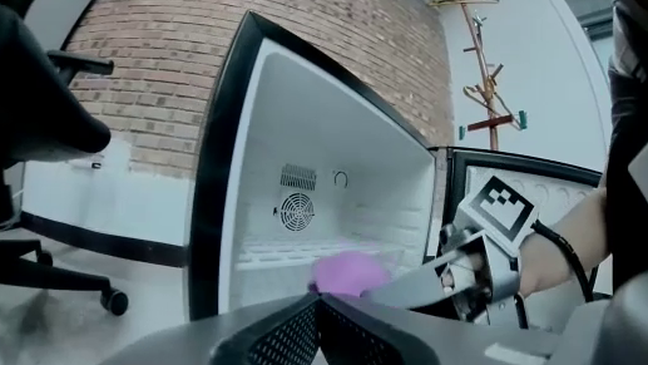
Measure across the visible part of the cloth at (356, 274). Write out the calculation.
True size ~ 8.7 cm
Edges: (312, 274), (389, 274)
Apparent size = 389 - 312 = 77 px
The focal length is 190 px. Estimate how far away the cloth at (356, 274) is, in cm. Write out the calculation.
Depth = focal length * true size / apparent size = 190 * 8.7 / 77 = 21.5 cm
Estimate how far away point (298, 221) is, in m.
0.402
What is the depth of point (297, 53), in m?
0.142
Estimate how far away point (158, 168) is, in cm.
62.4
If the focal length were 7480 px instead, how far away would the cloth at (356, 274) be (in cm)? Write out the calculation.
Depth = focal length * true size / apparent size = 7480 * 8.7 / 77 = 845.1 cm
